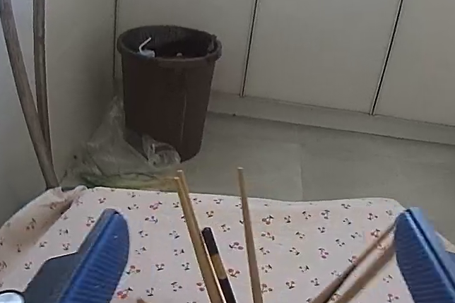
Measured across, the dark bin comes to 21.6 cm.
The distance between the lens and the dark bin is 98.8 cm.
